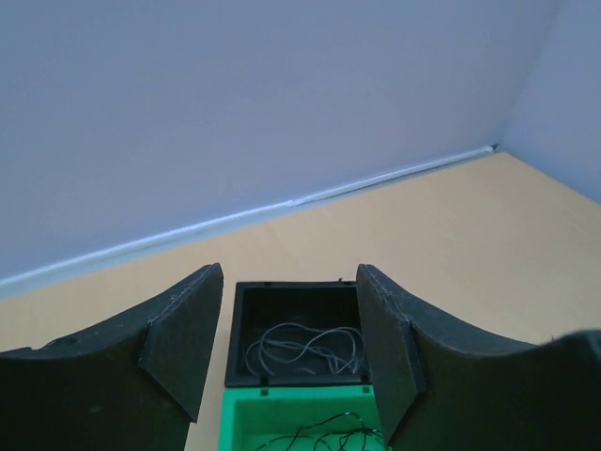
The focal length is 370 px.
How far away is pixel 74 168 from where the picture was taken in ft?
1.460

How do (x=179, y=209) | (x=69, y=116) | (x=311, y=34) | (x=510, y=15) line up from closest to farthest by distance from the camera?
(x=69, y=116)
(x=311, y=34)
(x=179, y=209)
(x=510, y=15)

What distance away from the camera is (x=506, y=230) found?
622 millimetres

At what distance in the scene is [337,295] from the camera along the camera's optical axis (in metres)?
0.413

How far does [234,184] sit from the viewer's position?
0.579m

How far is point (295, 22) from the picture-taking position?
1.521ft

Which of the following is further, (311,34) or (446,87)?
(446,87)

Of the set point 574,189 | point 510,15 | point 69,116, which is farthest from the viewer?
point 574,189

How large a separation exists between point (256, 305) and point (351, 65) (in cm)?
37.8

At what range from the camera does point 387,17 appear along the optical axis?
0.523 metres

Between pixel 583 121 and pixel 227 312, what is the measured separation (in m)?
0.754

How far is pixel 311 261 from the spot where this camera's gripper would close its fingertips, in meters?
0.392

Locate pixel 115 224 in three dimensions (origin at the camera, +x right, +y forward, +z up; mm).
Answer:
(-266, 520, 10)

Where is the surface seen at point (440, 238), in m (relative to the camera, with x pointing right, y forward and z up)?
(0.224, 0.597, -0.012)

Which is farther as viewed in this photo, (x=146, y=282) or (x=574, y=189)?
(x=574, y=189)

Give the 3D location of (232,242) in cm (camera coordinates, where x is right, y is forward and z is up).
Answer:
(-10.8, 56.2, -1.8)

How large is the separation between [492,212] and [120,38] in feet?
2.044

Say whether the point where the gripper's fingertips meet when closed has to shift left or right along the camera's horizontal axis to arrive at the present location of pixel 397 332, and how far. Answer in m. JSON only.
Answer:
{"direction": "right", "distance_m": 0.028}

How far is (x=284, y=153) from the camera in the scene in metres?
0.589

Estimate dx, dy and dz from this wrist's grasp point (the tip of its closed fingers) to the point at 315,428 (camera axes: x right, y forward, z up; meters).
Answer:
(0.018, 0.198, -0.172)

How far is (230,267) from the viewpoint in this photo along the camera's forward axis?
52.3cm

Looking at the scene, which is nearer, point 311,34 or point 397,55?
point 311,34

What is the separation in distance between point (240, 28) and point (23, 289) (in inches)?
17.15

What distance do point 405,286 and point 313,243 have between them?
0.494 feet

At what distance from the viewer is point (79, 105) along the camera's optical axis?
40.6 centimetres

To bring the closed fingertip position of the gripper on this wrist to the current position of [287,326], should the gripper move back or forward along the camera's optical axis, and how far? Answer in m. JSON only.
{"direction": "forward", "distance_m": 0.289}

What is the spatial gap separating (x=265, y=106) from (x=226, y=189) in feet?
0.464
